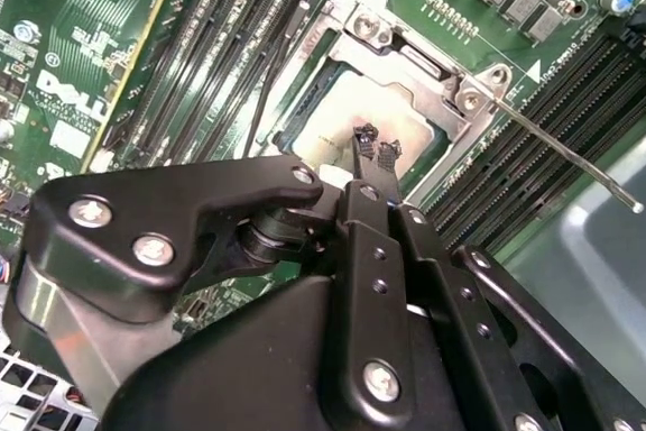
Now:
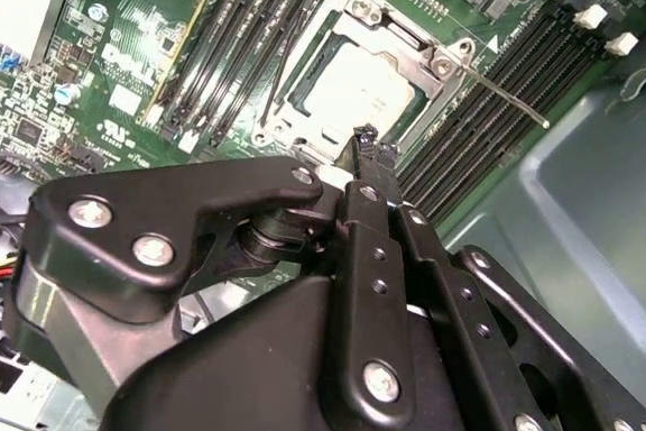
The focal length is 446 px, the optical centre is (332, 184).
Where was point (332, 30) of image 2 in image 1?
[328, 55]
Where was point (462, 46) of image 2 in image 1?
[495, 74]
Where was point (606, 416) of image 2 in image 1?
on the gripper
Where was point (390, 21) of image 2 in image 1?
[404, 44]
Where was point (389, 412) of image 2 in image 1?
on the gripper
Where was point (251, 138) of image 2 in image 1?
hidden
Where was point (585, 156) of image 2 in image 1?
out of view
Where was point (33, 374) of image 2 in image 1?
out of view
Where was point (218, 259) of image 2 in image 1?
on the gripper
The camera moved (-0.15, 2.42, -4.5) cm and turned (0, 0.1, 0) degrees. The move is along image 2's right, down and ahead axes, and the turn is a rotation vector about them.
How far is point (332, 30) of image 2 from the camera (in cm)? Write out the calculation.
In image 1: (328, 55)
Lens distortion: small
With the camera's turn undone = (328, 55) rotated by (0, -0.1, 0) degrees = (327, 55)
Disparity in y = 55 - 30 = 25 px
Pixels from centre = 55 - 184 = -129 px
Depth = (focal length · move down - pixels from centre · move ahead) / disparity = (446 · 2.42 - (-129) · (-4.5)) / 25 = (1079.32 - 580.5) / 25 = 498.82 / 25 = 20.0 cm
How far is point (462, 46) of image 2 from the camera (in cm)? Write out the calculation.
In image 1: (495, 74)
Lens distortion: small
With the camera's turn undone = (495, 74) rotated by (0, -0.1, 0) degrees = (494, 74)
Disparity in x = 494 - 462 = 32 px
Pixels from centre = 494 - 332 = 162 px
Depth = (focal length · move right - pixels from centre · move ahead) / disparity = (446 · (-0.15) - 162 · (-4.5)) / 32 = (-66.9 - (-729)) / 32 = 662.1 / 32 = 20.7 cm
